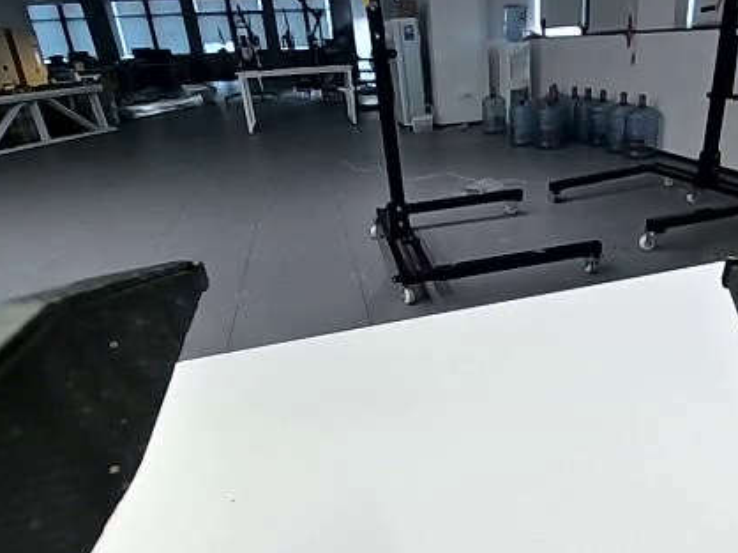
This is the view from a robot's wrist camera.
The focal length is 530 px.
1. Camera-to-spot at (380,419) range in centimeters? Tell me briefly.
36 centimetres.
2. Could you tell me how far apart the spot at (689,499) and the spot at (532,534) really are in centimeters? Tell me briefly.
Close to 9 centimetres.
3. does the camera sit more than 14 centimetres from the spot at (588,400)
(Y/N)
Y.
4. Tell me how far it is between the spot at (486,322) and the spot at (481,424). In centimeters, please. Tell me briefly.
Estimated: 13 centimetres.
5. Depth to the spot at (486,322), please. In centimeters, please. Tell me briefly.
Close to 45 centimetres.
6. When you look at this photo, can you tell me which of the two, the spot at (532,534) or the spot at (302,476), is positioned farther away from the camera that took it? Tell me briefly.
I'd go with the spot at (302,476).
